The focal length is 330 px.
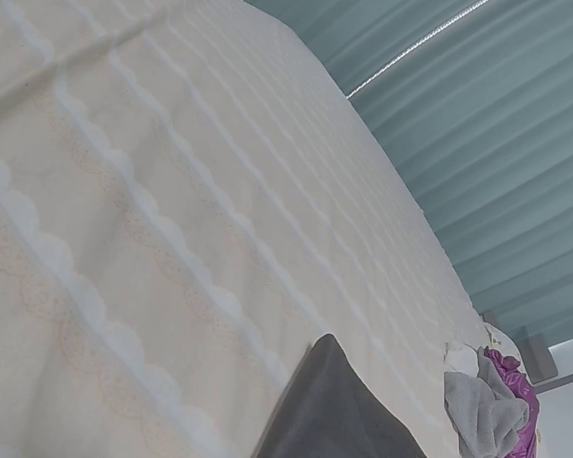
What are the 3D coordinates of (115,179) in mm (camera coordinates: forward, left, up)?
(194, 106, 35)

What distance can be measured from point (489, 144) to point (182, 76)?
1488 mm

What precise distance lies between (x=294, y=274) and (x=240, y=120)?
20.0cm

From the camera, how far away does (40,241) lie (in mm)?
135

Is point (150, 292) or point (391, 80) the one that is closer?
point (150, 292)

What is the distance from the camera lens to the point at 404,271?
1.986ft

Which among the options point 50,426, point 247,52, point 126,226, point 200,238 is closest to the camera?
point 50,426

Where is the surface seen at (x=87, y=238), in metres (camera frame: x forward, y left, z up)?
(0.157, 0.105, -0.001)

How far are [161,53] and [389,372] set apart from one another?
0.433 metres

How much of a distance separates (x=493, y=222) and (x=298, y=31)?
1301 millimetres

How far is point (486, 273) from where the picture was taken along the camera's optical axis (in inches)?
61.27

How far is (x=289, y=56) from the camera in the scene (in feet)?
2.888

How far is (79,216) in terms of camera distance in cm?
16.0

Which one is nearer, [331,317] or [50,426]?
[50,426]

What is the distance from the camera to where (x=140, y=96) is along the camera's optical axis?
0.261 meters

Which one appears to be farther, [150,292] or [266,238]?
[266,238]

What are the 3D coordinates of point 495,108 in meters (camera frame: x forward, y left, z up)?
(1.333, -0.918, 0.574)

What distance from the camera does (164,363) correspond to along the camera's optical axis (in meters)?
0.150

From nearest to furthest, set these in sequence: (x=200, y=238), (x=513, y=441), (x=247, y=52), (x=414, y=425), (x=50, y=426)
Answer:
(x=50, y=426)
(x=200, y=238)
(x=414, y=425)
(x=513, y=441)
(x=247, y=52)

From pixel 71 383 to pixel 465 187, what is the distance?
168.9 centimetres

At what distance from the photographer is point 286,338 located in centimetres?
23.6

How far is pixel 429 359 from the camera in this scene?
471 millimetres

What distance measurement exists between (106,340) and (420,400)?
0.393 m
